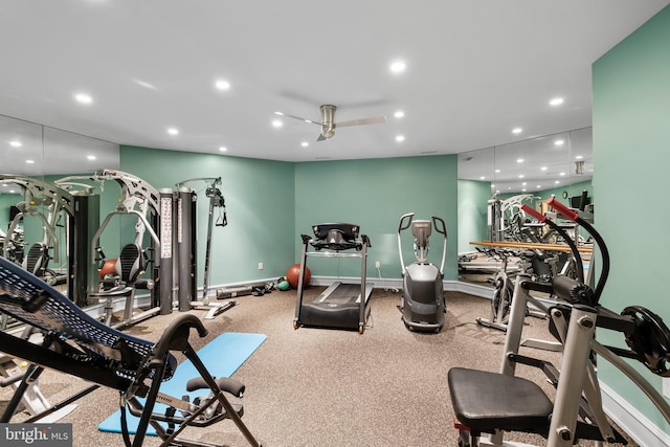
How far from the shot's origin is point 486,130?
4098 mm

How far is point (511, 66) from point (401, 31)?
1142 millimetres

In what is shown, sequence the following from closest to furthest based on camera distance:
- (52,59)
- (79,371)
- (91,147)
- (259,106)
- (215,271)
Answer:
1. (79,371)
2. (52,59)
3. (259,106)
4. (91,147)
5. (215,271)

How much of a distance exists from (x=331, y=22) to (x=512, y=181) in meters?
4.73

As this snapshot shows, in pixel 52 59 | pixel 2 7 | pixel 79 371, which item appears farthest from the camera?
pixel 52 59

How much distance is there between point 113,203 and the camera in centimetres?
433

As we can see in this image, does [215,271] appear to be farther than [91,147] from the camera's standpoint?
Yes

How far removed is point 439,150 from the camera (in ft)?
17.2

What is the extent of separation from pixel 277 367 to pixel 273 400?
479 millimetres

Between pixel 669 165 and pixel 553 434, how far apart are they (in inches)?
70.0

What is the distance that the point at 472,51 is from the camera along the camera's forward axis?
2.21m

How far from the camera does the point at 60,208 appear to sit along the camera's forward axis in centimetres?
354

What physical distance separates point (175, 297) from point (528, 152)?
20.4ft

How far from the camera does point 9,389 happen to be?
2254 mm

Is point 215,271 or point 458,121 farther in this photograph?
point 215,271

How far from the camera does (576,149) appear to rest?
408 cm

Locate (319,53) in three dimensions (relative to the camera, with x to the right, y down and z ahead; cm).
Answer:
(-12, -134, 222)

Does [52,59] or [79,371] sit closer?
[79,371]

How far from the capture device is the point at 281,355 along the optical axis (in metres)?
2.87

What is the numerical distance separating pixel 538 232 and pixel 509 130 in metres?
1.69

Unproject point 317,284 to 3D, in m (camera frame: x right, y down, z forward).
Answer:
(-0.37, 1.32, 6.09)

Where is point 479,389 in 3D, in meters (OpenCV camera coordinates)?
(0.67, 0.76, 1.29)

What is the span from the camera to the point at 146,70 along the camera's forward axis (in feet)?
8.00
